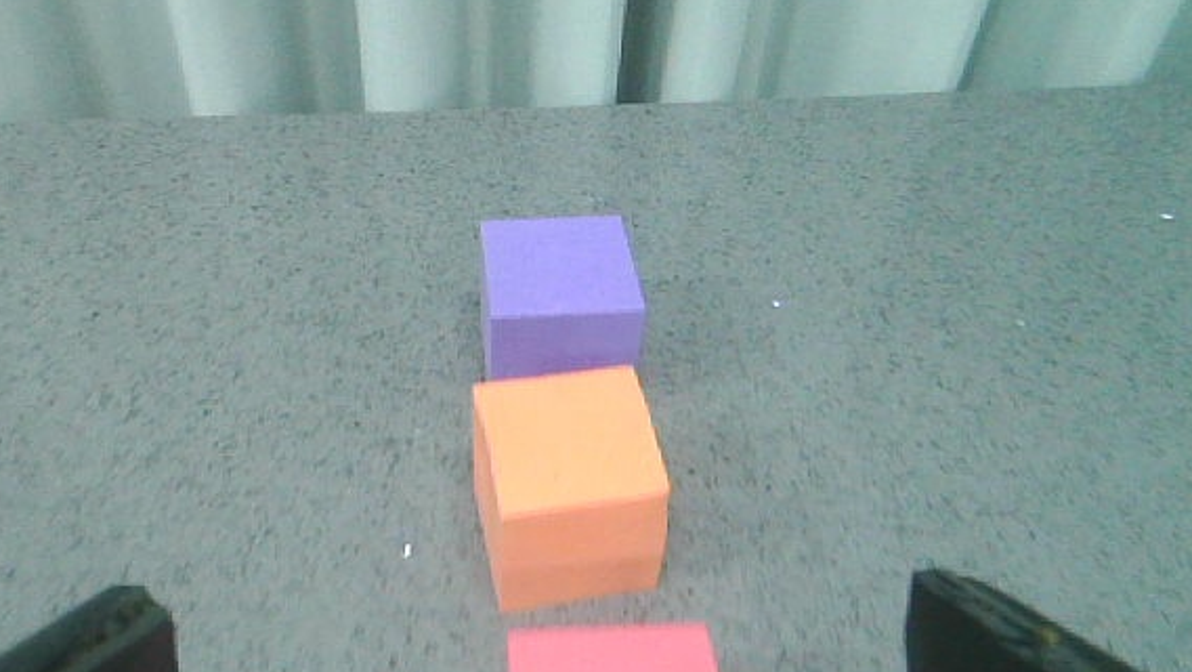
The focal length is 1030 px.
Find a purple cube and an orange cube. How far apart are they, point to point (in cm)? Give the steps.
Purple cube: pixel (563, 303), depth: about 39.7 cm
Orange cube: pixel (567, 460), depth: about 34.0 cm
Offset across the image: about 5.8 cm
Depth offset = 39.7 - 34.0 = 5.7 cm
Total distance = sqrt(offset across the image^2 + depth offset^2) = sqrt(5.8^2 + 5.7^2) = 8.1 cm
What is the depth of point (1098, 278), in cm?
51.1
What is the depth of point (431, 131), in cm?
57.5
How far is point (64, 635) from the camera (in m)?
0.08
